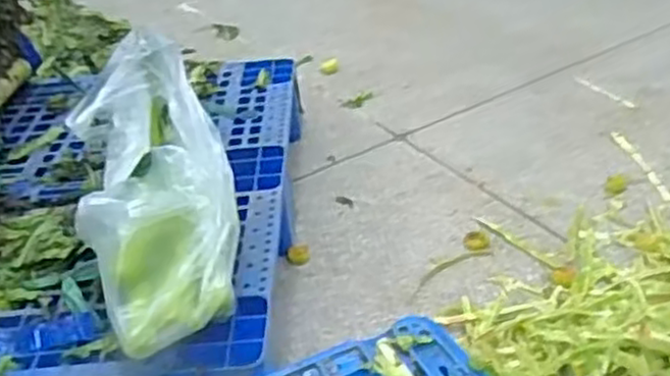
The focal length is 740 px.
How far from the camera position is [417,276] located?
51.36 inches

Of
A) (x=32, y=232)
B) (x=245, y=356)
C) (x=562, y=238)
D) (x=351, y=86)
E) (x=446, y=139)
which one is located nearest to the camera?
(x=245, y=356)

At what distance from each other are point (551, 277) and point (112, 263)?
713mm

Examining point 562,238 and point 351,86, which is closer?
point 562,238

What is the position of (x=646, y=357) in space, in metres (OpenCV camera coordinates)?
(0.351, 0.191, 0.818)

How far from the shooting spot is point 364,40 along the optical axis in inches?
91.79

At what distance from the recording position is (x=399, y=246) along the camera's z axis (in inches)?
54.26

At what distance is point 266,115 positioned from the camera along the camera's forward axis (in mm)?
1563

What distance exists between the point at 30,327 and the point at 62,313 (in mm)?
46

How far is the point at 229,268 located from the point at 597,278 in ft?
2.04

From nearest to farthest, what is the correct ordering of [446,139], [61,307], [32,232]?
1. [61,307]
2. [32,232]
3. [446,139]

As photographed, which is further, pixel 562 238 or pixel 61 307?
pixel 562 238

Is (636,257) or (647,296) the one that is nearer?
(647,296)

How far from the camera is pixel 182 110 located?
1182mm

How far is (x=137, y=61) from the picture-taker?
118.7cm

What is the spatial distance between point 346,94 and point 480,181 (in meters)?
0.56

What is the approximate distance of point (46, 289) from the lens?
1127 millimetres

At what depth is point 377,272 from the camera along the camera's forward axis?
1.32m

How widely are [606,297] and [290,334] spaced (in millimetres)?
519

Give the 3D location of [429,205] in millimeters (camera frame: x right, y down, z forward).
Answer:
(191, 35, 1487)

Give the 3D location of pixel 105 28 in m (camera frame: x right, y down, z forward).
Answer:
(-0.697, -0.486, 2.331)

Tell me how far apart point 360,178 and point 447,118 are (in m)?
0.35

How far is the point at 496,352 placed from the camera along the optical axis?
1060mm
